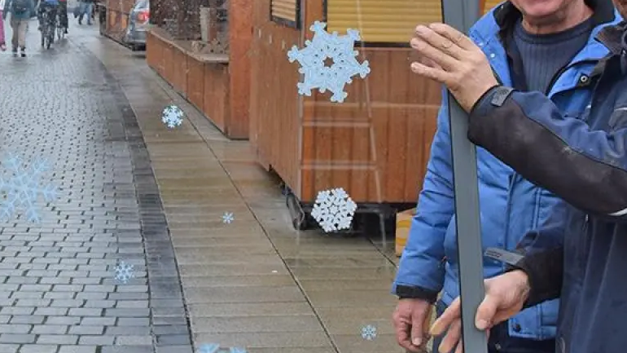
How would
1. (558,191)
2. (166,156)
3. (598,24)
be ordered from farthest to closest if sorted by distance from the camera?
(598,24) > (166,156) > (558,191)

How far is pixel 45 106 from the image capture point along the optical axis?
85.1 inches

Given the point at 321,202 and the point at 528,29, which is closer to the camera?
the point at 321,202

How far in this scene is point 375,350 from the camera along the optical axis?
2658mm

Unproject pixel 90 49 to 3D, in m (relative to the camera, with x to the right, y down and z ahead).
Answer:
(-0.43, -0.25, 2.24)

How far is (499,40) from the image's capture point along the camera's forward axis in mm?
2788

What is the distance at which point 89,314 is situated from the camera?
2.15m

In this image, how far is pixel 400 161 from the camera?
8.07 ft

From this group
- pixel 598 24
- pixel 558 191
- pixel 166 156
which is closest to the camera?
pixel 558 191

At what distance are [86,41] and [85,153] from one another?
0.21 m

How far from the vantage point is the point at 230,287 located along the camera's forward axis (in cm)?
249

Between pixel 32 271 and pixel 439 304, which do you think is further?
pixel 439 304

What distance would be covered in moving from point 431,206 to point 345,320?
1.18 ft

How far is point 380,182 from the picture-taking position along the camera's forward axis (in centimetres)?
238

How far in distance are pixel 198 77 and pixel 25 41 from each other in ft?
1.12

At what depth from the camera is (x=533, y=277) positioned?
2.29 metres

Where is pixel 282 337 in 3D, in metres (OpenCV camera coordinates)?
(-0.06, 0.32, 2.33)

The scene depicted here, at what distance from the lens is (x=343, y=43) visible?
222cm

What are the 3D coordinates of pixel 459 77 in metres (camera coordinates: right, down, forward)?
(0.23, -0.16, 1.91)

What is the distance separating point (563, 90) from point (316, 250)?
64 centimetres

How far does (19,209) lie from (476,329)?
2.74 ft

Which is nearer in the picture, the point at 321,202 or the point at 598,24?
the point at 321,202

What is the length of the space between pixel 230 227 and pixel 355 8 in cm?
69
